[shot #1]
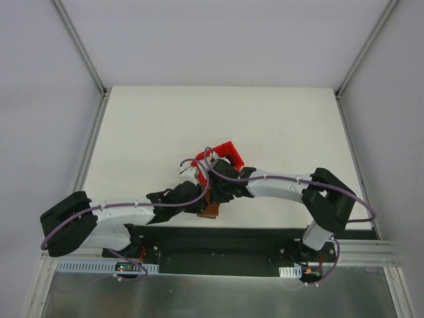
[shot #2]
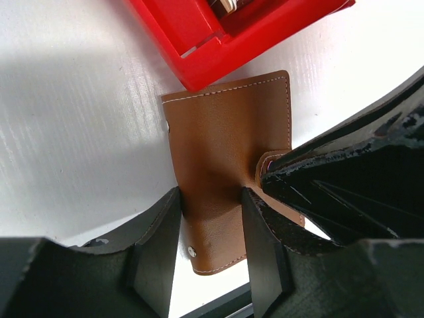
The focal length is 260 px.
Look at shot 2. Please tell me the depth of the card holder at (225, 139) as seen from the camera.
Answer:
In camera coordinates, the card holder at (225, 139) has a depth of 14.1 cm.
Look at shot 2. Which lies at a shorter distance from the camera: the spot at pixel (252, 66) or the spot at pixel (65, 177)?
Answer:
Of the two, the spot at pixel (252, 66) and the spot at pixel (65, 177), the one nearest the camera is the spot at pixel (65, 177).
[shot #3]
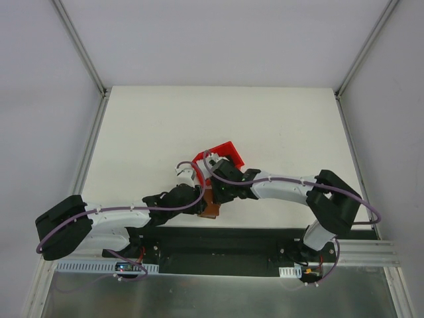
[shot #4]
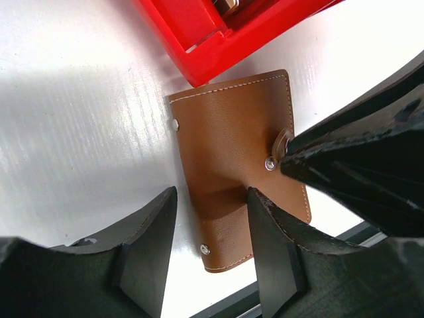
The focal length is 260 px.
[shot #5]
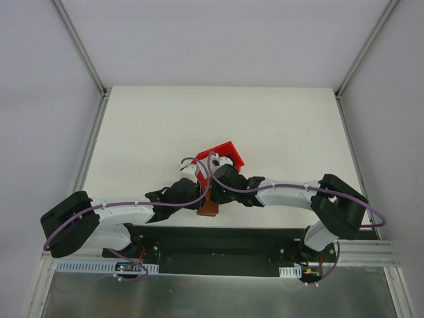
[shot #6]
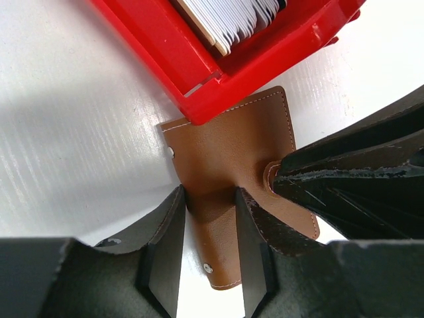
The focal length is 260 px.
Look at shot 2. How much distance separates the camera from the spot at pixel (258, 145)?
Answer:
By my estimate, the spot at pixel (258, 145) is 15.0 cm from the camera.
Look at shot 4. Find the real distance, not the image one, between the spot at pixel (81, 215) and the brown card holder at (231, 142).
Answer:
The straight-line distance between the spot at pixel (81, 215) and the brown card holder at (231, 142) is 8.8 cm.
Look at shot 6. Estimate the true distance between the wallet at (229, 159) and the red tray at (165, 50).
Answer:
Going straight from the wallet at (229, 159) to the red tray at (165, 50) covers 6.7 cm.
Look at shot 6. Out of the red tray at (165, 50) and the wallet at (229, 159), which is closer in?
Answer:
When the red tray at (165, 50) and the wallet at (229, 159) are compared by distance to the camera, the closer is the red tray.
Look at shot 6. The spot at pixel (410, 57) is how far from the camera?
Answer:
From the lens, the spot at pixel (410, 57) is about 21.0 cm away.
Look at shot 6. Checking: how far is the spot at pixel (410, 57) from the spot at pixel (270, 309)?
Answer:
As the crow flies, the spot at pixel (410, 57) to the spot at pixel (270, 309) is 23.8 cm.
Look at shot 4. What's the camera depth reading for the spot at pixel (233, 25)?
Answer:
The z-distance from the camera to the spot at pixel (233, 25) is 10.5 cm.
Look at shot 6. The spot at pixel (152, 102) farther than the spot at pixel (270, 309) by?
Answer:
Along the optical axis, the spot at pixel (152, 102) lies beyond the spot at pixel (270, 309) by 7.6 cm.
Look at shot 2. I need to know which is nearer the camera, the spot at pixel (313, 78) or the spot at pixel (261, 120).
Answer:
Of the two, the spot at pixel (313, 78) and the spot at pixel (261, 120), the one nearest the camera is the spot at pixel (261, 120).
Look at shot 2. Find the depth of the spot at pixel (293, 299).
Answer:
The camera's distance to the spot at pixel (293, 299) comes out to 6.1 cm.
